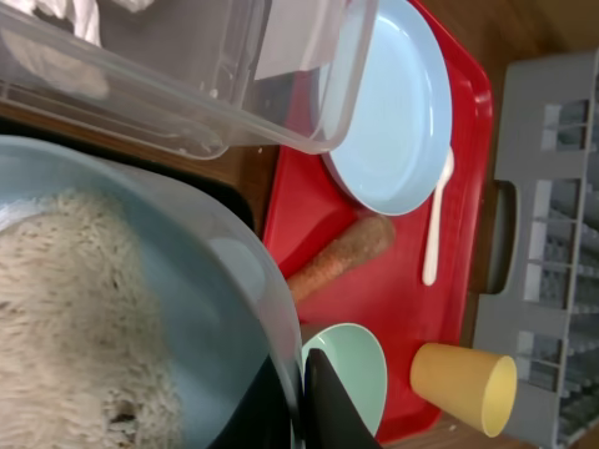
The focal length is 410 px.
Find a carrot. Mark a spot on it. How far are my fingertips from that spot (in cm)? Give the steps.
Where the fingertips would meet: at (295, 369), depth ≈ 9.5 cm
Carrot: at (365, 241), depth ≈ 31.6 cm
Ahead = object depth − fingertip depth = 31.6 − 9.5 = 22.1 cm
Right of the fingertips ≈ 5.2 cm
Down from the fingertips ≈ -2.2 cm
Distance = √(ahead² + right² + down²) = √(22.1² + 5.2² + (-2.2)²) = 22.8 cm
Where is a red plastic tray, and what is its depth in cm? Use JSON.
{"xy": [381, 298], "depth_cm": 38.1}
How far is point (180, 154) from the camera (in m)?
0.241
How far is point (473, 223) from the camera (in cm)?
46.7
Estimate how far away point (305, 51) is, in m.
0.213
